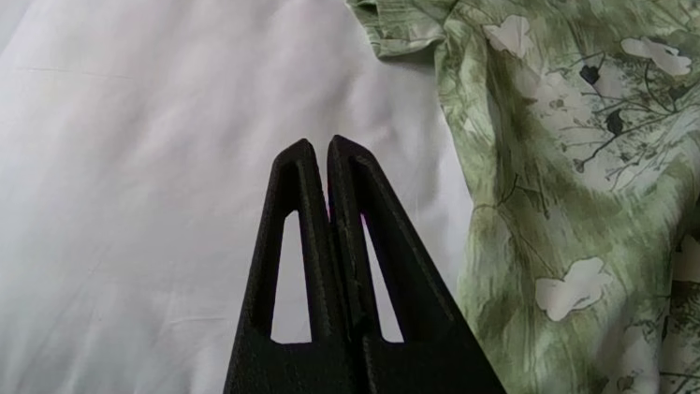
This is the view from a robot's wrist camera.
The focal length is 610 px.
### Which is the more distant of the spot at pixel (505, 262) and the spot at pixel (106, 344)?
A. the spot at pixel (505, 262)
B. the spot at pixel (106, 344)
A.

### I want to know how far the spot at pixel (251, 162) is from the camera.
A. 8.3 centimetres
B. 17.4 centimetres
C. 36.3 centimetres
D. 4.0 centimetres
C.

### Along the viewing direction, how far away is the spot at pixel (455, 153)?
A. 18.9 centimetres
B. 194.4 centimetres
C. 41.1 centimetres
D. 89.3 centimetres
C.

### Camera-to-spot at pixel (533, 285) range?
A. 59.0 centimetres
B. 34.4 centimetres
B.

